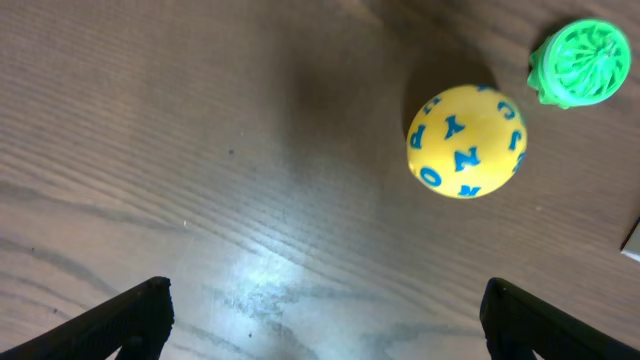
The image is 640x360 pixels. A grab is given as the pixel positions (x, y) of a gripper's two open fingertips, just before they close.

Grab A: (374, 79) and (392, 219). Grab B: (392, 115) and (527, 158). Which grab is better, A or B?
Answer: B

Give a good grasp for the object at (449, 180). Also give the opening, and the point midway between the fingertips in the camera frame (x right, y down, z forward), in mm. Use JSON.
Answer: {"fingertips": [[452, 72], [460, 214]], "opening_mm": 86, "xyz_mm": [81, -22, 195]}

